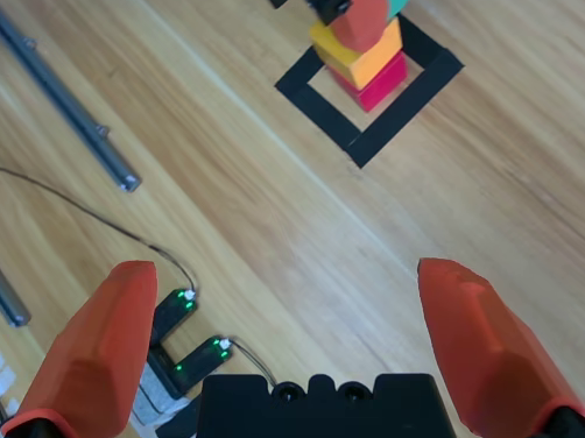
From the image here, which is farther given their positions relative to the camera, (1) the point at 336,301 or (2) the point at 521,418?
(1) the point at 336,301

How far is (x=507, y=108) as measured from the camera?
329 millimetres

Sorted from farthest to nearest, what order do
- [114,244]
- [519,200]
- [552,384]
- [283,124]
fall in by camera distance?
[114,244] → [283,124] → [519,200] → [552,384]

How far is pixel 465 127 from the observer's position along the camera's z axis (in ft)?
1.105

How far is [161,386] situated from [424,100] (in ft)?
1.020

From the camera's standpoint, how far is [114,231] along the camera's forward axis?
1.382 feet

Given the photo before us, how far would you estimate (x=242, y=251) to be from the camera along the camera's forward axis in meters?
0.381

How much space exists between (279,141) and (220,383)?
31.4 centimetres

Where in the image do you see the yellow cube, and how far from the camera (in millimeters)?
[364,57], 283 millimeters

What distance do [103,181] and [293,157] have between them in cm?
18.9

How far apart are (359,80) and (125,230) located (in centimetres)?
25.0

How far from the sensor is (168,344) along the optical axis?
1.296 feet

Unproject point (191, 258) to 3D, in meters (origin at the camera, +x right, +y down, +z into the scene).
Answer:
(-0.088, 0.034, 0.395)

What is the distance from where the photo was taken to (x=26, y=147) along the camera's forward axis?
46.1 centimetres

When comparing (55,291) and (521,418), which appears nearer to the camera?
(521,418)

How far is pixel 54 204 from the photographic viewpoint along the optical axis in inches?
17.53

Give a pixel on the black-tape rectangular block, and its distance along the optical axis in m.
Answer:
(364, 143), 0.358 m

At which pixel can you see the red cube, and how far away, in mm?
(386, 82), 331 mm

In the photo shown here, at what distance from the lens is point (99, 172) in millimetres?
431

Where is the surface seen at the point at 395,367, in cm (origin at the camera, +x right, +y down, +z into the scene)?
(7.7, 11.1, 33.7)
